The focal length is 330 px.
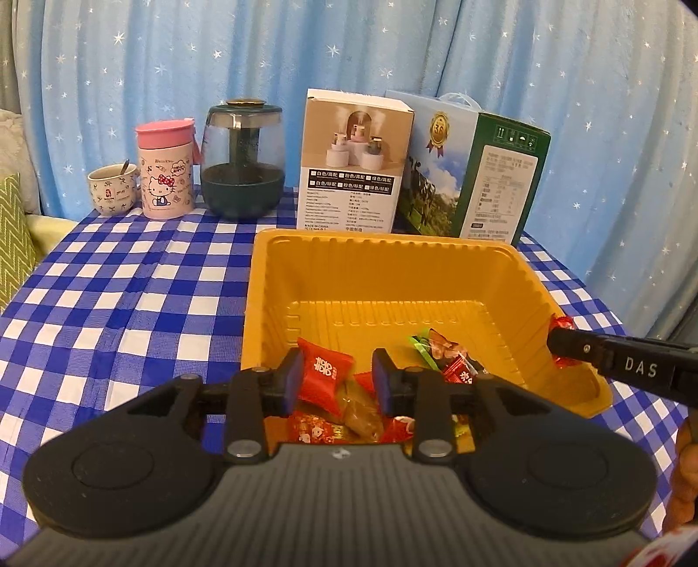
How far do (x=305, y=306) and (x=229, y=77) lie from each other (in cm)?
56.3

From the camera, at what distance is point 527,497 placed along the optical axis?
0.133 feet

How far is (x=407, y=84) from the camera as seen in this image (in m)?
0.512

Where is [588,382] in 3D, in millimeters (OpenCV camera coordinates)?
(201, 86, 198)

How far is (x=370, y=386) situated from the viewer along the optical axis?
23.1cm

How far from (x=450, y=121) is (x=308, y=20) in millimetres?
439

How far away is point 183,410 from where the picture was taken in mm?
71

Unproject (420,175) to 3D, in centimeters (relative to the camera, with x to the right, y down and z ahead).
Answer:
(10.9, -13.8, 42.2)

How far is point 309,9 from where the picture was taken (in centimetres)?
50.3

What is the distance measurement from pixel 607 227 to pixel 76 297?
1.170 meters

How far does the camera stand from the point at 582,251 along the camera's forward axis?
0.767 metres

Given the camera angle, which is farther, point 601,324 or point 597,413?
point 601,324

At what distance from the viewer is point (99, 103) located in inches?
23.46

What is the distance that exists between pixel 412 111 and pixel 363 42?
10.81 inches

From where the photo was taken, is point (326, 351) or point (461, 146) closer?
point (326, 351)

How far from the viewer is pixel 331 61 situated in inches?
23.45

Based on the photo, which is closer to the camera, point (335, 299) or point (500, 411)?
point (500, 411)

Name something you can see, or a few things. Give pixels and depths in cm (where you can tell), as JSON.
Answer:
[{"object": "green carton", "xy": [471, 170], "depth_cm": 32.8}, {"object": "dark glass jar", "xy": [242, 161]}, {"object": "cup", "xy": [111, 189], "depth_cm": 38.9}, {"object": "brownish clear-wrapped candy", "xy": [361, 412]}, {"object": "red candy", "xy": [325, 379], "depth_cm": 21.4}, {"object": "yellow plastic tray", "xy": [392, 261], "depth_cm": 30.7}]
